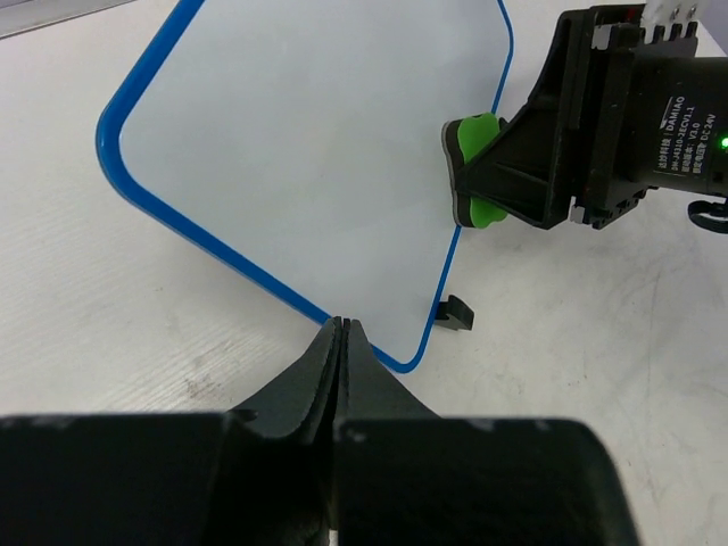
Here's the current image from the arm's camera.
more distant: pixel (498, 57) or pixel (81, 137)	pixel (498, 57)
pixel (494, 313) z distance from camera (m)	0.33
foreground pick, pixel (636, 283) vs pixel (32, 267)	pixel (32, 267)
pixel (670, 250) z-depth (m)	0.39
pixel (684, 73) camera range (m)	0.19
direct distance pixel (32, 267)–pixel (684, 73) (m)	0.34
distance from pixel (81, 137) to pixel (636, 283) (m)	0.43
